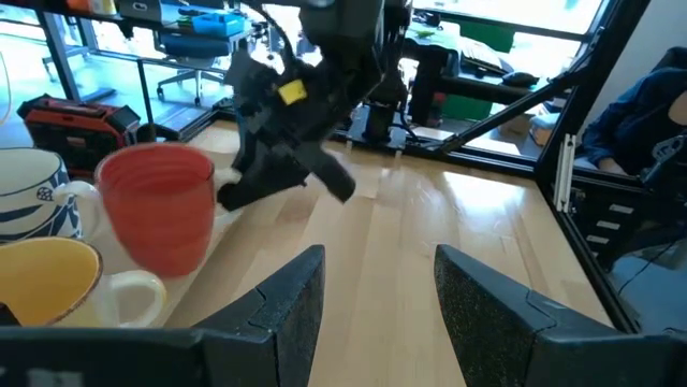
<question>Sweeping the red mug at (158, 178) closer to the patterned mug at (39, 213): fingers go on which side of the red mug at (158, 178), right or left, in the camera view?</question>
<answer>Right</answer>
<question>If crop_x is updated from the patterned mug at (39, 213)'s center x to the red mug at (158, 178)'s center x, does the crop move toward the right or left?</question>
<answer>Right</answer>
